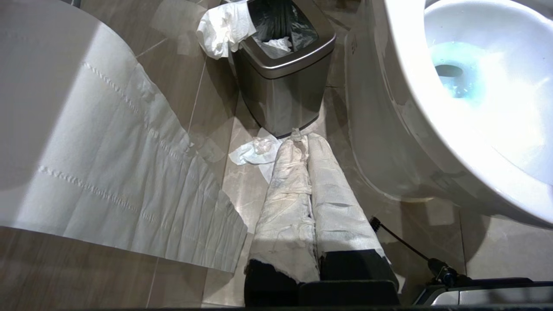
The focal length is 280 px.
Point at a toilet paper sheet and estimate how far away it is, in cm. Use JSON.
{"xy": [108, 184], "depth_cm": 15.2}
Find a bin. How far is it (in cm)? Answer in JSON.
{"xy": [281, 76], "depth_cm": 54.7}
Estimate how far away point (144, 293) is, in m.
0.406
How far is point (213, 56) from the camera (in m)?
0.551
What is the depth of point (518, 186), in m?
0.307
